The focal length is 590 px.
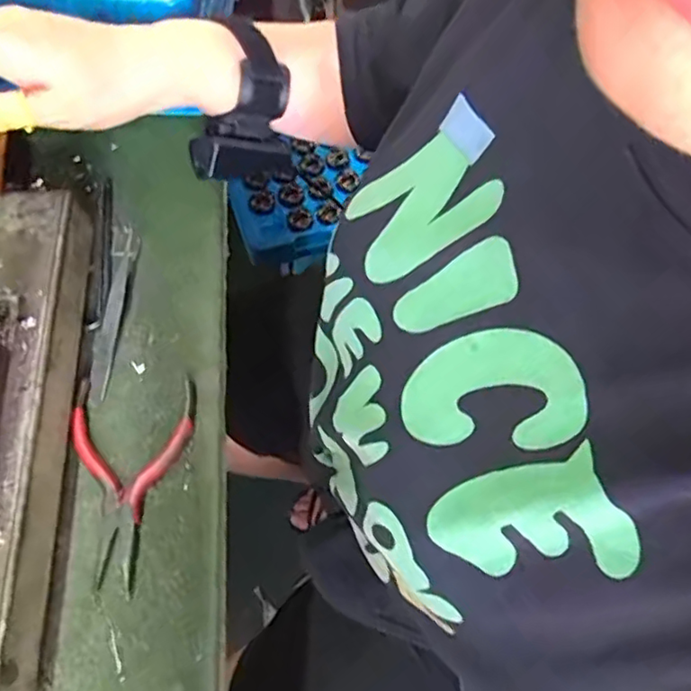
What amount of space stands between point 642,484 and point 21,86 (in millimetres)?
353

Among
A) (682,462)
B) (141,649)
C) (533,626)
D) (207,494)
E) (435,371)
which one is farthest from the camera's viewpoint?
(207,494)

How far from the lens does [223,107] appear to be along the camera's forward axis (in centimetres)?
37.7

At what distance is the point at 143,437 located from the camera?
35.6 cm

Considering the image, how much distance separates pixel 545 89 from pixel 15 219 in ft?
1.00

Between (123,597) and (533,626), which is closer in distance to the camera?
(533,626)

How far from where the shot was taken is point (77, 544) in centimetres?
32.9

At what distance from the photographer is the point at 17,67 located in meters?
0.31

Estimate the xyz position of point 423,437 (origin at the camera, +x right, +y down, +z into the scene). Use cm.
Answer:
(3.4, 4.0, 25.7)

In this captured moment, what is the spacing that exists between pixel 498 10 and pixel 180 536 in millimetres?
312

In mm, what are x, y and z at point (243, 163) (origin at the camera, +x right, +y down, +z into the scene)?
(-71, -126, 408)

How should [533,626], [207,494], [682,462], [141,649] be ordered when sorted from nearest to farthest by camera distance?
[682,462]
[533,626]
[141,649]
[207,494]

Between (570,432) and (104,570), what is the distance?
259mm

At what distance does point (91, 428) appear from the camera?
0.35 metres

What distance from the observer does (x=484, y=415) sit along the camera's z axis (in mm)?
237

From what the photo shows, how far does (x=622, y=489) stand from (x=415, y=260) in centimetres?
13.8

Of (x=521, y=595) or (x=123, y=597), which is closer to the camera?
(x=521, y=595)

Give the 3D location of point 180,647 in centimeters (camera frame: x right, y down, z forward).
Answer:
(-8.7, 15.9, 30.9)

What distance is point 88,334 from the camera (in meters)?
0.38

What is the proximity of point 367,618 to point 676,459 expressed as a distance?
0.33 meters

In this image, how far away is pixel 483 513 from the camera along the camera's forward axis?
22.0 centimetres

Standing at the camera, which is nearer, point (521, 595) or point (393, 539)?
point (521, 595)

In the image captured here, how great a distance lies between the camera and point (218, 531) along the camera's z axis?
34.2 cm
